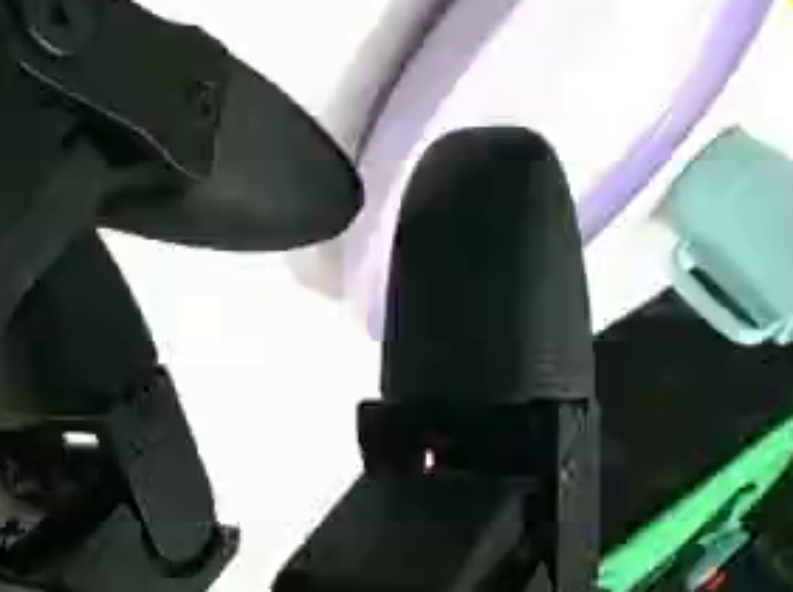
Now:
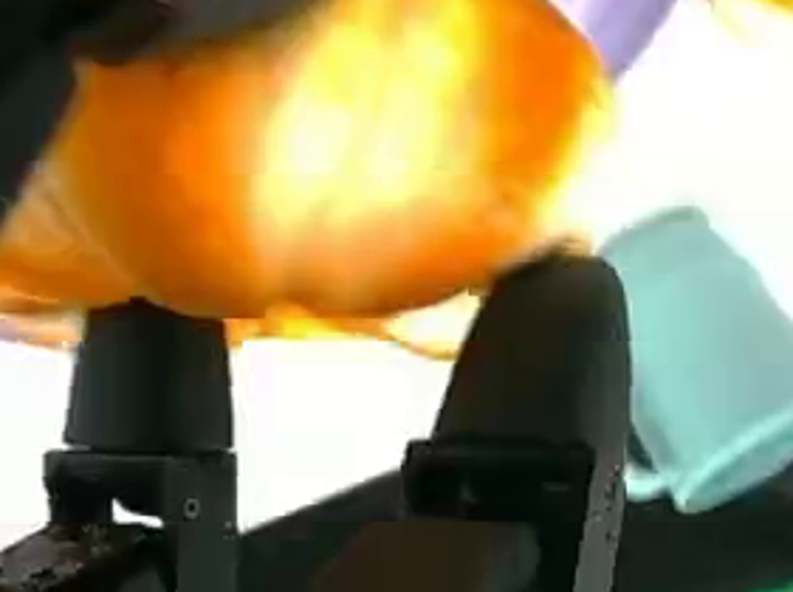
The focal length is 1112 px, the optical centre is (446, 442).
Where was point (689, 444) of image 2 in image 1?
[782, 300]
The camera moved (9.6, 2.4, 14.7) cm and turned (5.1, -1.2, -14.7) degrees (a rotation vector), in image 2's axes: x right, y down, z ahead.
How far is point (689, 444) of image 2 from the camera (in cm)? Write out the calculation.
In image 1: (782, 300)
Lens distortion: small
Corrected for the turn = (782, 300) rotated by (-5.1, 1.2, 14.7) degrees = (819, 491)
Parallax in x = 819 - 689 = 130 px
Pixels from centre = 819 - 446 = 373 px
Depth = (focal length * move right - pixels from centre * move ahead) / parallax = (1112 * 9.6 - 373 * 14.7) / 130 = (10675.2 - 5483.1) / 130 = 5192.1 / 130 = 39.9 cm
